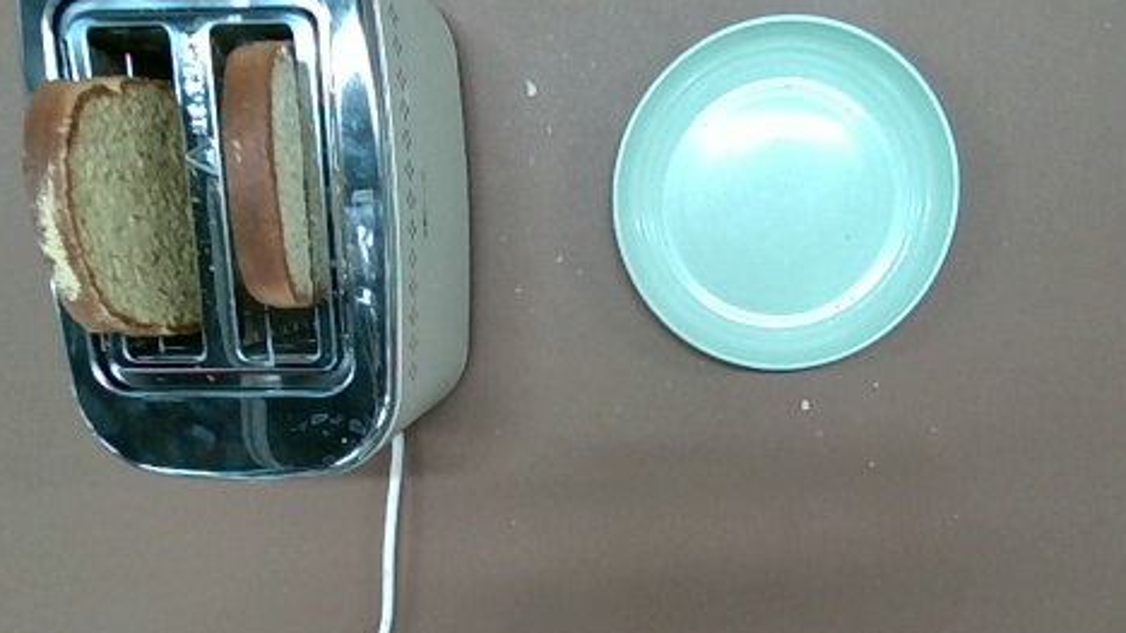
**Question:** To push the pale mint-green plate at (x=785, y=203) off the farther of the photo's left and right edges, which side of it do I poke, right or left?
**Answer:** right

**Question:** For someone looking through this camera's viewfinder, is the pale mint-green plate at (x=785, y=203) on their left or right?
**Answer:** right

